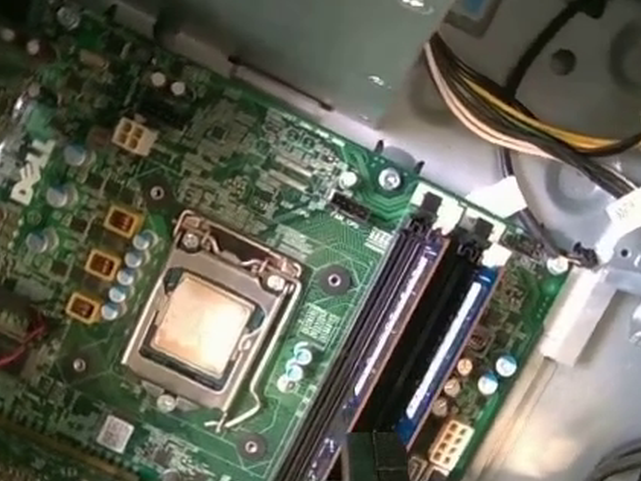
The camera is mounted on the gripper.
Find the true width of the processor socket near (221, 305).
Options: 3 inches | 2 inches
2 inches
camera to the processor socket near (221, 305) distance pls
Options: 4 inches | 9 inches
9 inches
